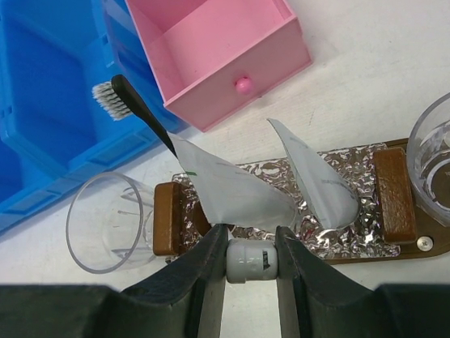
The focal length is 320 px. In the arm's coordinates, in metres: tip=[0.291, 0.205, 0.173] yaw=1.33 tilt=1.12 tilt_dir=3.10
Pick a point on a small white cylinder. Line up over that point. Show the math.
Small white cylinder: at (251, 258)
Spot straight below the gripper: (322, 248)
Error right in the image ≈ 0.010 m (as if seen from straight overhead; perspective puts the point's pixel left of the landing spot)
Error up in the image ≈ -0.012 m
Image right, in the arm's axes = (cos(yaw), sin(yaw)) = (cos(1.33), sin(1.33)) = (0.238, 0.971)
Image up, in the arm's axes = (-sin(yaw), cos(yaw)) = (-0.971, 0.238)
Move = error right * image right + error up * image up = 0.010 * (0.238, 0.971) + (-0.012) * (-0.971, 0.238) = (0.014, 0.007) m
New position = tip + move = (0.291, 0.205) + (0.014, 0.007) = (0.305, 0.212) m
Length of the move = sqrt(0.014^2 + 0.007^2) = 0.016 m
Lined up before the move (within 0.02 m)? 0.016 < 0.02, so yes
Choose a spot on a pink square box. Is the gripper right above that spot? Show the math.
Pink square box: at (218, 53)
Spot straight below the gripper: (322, 248)
Error right in the image ≈ -0.114 m
Error up in the image ≈ 0.235 m
Image right, in the arm's axes = (cos(yaw), sin(yaw)) = (cos(1.33), sin(1.33)) = (0.238, 0.971)
Image up, in the arm's axes = (-sin(yaw), cos(yaw)) = (-0.971, 0.238)
Move = error right * image right + error up * image up = -0.114 * (0.238, 0.971) + 0.235 * (-0.971, 0.238) = (-0.255, -0.055) m
New position = tip + move = (0.291, 0.205) + (-0.255, -0.055) = (0.036, 0.150) m
Length of the move = sqrt((-0.255)^2 + (-0.055)^2) = 0.261 m
Lined up (within 0.02 m)? 0.261 >= 0.02, so no
